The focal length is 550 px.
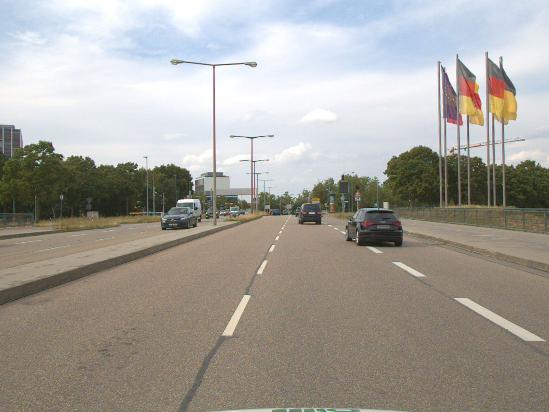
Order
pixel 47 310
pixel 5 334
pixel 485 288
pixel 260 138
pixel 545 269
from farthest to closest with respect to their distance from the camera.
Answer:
pixel 260 138 → pixel 545 269 → pixel 485 288 → pixel 47 310 → pixel 5 334

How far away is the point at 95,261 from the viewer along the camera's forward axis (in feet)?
41.2

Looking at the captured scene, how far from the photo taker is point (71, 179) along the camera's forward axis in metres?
74.7

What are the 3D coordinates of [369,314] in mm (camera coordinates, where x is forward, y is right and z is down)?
(7698, 1316, 1438)

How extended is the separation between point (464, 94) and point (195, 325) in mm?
69826

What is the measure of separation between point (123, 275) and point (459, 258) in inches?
381

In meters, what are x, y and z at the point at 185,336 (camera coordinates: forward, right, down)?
(6.38, -1.02, 1.43)

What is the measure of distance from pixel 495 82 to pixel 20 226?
56.4 metres

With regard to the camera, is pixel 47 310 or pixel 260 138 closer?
pixel 47 310

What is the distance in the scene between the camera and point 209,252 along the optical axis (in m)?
17.8

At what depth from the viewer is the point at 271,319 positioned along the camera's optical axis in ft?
24.0

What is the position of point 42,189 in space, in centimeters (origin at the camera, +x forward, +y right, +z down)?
(7234, -2999, -199)

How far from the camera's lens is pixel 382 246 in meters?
20.7

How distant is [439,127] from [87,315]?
71.1 metres

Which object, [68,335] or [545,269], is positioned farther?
[545,269]

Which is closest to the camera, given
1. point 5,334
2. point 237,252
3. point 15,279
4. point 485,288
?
point 5,334

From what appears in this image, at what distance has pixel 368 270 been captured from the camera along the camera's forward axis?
43.1 feet

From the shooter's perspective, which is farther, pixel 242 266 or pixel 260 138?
pixel 260 138

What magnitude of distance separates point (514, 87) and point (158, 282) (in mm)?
70750

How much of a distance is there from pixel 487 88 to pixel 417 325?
68923 mm

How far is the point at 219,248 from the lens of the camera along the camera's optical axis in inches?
766

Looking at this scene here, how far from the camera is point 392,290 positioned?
32.6 ft

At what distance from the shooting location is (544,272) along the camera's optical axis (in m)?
12.7
